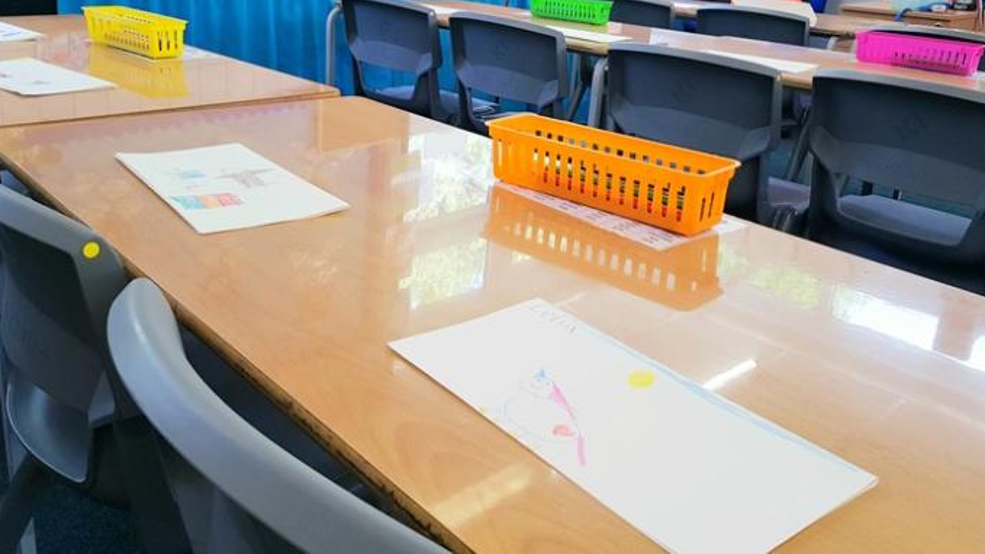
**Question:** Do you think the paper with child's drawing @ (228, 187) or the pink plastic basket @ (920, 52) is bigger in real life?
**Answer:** The paper with child's drawing

